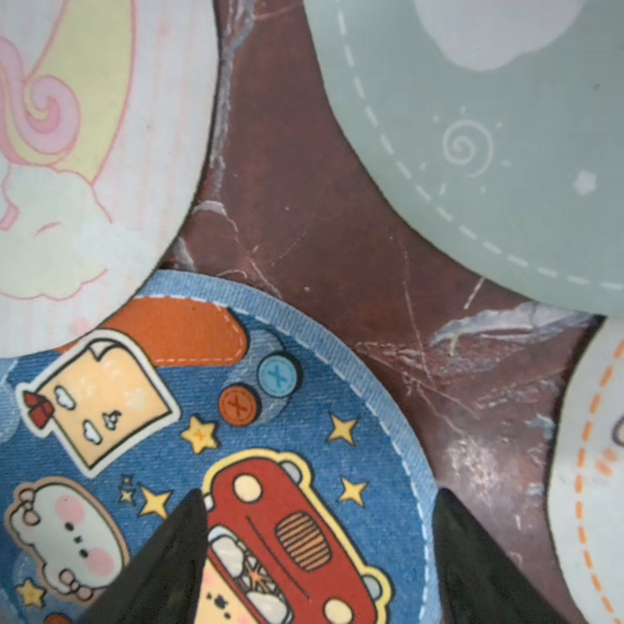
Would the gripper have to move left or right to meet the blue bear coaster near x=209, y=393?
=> Left
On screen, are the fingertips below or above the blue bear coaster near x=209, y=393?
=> Below
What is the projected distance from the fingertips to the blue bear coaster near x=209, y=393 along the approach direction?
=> Around 3.0 centimeters
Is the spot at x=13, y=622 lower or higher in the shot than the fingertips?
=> Lower
